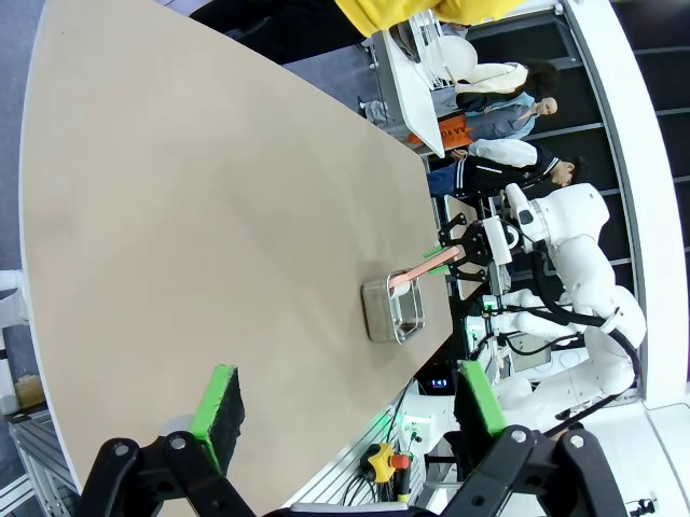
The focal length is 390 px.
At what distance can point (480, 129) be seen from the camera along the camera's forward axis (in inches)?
132.91

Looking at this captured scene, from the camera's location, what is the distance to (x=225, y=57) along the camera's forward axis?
0.440m

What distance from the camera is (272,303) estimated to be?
0.459m

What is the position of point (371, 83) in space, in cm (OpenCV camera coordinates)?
(29.5, -193.8, 388.7)

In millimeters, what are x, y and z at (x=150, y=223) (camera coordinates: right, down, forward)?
(-173, -37, 320)

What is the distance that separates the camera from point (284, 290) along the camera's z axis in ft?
1.584

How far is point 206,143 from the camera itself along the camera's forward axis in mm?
397

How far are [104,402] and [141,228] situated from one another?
0.494 ft

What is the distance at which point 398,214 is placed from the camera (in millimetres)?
931

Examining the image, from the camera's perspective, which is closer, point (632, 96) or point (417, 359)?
point (417, 359)

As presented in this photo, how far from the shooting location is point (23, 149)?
0.692 feet

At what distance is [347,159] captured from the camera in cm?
71.9

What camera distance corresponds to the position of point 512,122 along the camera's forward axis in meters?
3.259

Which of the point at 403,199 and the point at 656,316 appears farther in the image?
the point at 656,316

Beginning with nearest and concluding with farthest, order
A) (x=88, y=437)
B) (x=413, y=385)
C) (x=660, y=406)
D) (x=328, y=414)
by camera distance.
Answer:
1. (x=88, y=437)
2. (x=328, y=414)
3. (x=413, y=385)
4. (x=660, y=406)

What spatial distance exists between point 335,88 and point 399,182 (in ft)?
7.894

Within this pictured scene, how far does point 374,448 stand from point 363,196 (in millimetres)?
609

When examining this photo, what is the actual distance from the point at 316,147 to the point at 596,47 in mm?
5204

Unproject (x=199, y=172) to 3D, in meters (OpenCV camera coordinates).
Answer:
(-0.150, -0.095, 0.382)

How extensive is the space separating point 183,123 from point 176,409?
28.3 cm

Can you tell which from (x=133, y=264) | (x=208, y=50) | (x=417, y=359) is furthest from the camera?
(x=417, y=359)

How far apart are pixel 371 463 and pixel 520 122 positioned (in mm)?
3377

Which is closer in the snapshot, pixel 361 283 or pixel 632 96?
pixel 361 283
